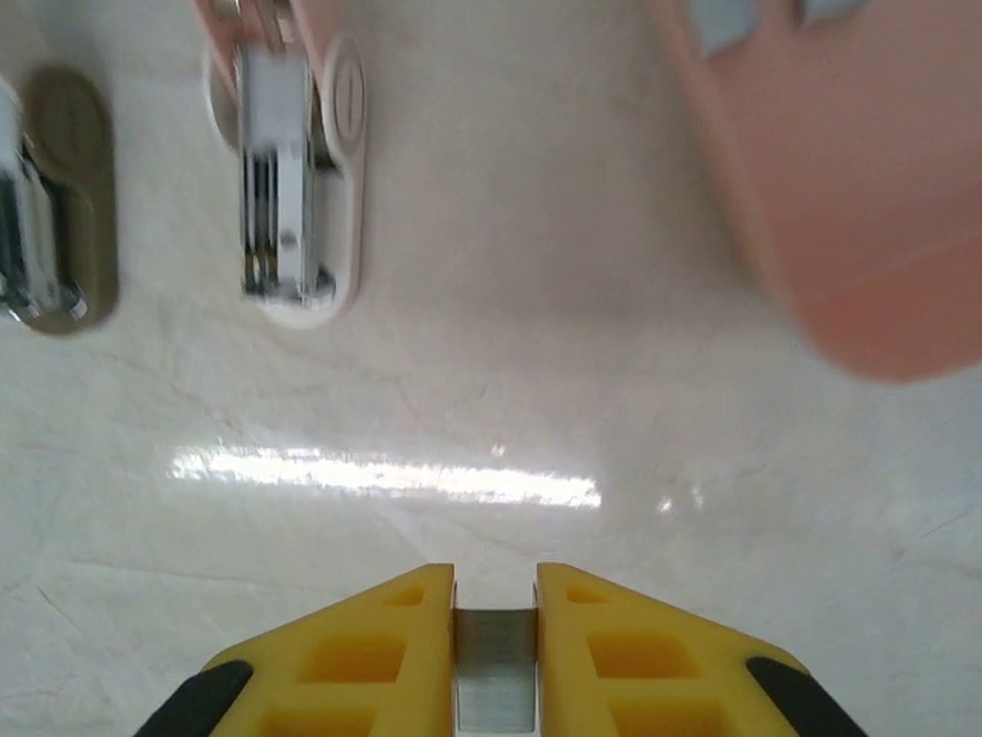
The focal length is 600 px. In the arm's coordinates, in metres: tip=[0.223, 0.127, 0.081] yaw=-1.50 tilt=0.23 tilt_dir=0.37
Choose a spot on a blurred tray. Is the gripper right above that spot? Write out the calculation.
Blurred tray: pixel (829, 185)
Where the gripper would land: (493, 598)
Offset right in the image ~ 0.075 m
Offset up in the image ~ 0.064 m
Image right, in the arm's axes = (cos(yaw), sin(yaw)) = (cos(-1.50), sin(-1.50)) = (0.071, -0.997)
Image up, in the arm's axes = (-sin(yaw), cos(yaw)) = (0.997, 0.071)
Move = offset right * image right + offset up * image up = 0.075 * (0.071, -0.997) + 0.064 * (0.997, 0.071) = (0.069, -0.070) m
Target = tip + move = (0.223, 0.127) + (0.069, -0.070) = (0.292, 0.057) m
Distance to move = sqrt(0.069**2 + (-0.070)**2) = 0.098 m
Lined up (within 0.02 m)? 0.098 >= 0.02, so no
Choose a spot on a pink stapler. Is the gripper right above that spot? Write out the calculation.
Pink stapler: pixel (284, 185)
Where the gripper would land: (493, 598)
Offset right in the image ~ -0.048 m
Offset up in the image ~ 0.065 m
Image right, in the arm's axes = (cos(yaw), sin(yaw)) = (cos(-1.50), sin(-1.50)) = (0.071, -0.997)
Image up, in the arm's axes = (-sin(yaw), cos(yaw)) = (0.997, 0.071)
Move = offset right * image right + offset up * image up = -0.048 * (0.071, -0.997) + 0.065 * (0.997, 0.071) = (0.061, 0.052) m
Target = tip + move = (0.223, 0.127) + (0.061, 0.052) = (0.284, 0.179) m
Distance to move = sqrt(0.061**2 + 0.052**2) = 0.080 m
Lined up (within 0.02 m)? 0.080 >= 0.02, so no
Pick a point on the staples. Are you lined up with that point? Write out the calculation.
Staples: pixel (494, 676)
Where the gripper would land: (493, 598)
Offset right in the image ~ 0.001 m
Offset up in the image ~ -0.012 m
Image right, in the arm's axes = (cos(yaw), sin(yaw)) = (cos(-1.50), sin(-1.50)) = (0.071, -0.997)
Image up, in the arm's axes = (-sin(yaw), cos(yaw)) = (0.997, 0.071)
Move = offset right * image right + offset up * image up = 0.001 * (0.071, -0.997) + (-0.012) * (0.997, 0.071) = (-0.012, -0.002) m
Target = tip + move = (0.223, 0.127) + (-0.012, -0.002) = (0.211, 0.125) m
Distance to move = sqrt((-0.012)**2 + (-0.002)**2) = 0.012 m
Lined up (within 0.02 m)? 0.012 < 0.02, so yes
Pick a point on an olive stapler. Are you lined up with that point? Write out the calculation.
Olive stapler: pixel (54, 215)
Where the gripper would land: (493, 598)
Offset right in the image ~ -0.108 m
Offset up in the image ~ 0.059 m
Image right, in the arm's axes = (cos(yaw), sin(yaw)) = (cos(-1.50), sin(-1.50)) = (0.071, -0.997)
Image up, in the arm's axes = (-sin(yaw), cos(yaw)) = (0.997, 0.071)
Move = offset right * image right + offset up * image up = -0.108 * (0.071, -0.997) + 0.059 * (0.997, 0.071) = (0.051, 0.112) m
Target = tip + move = (0.223, 0.127) + (0.051, 0.112) = (0.274, 0.239) m
Distance to move = sqrt(0.051**2 + 0.112**2) = 0.123 m
Lined up (within 0.02 m)? 0.123 >= 0.02, so no
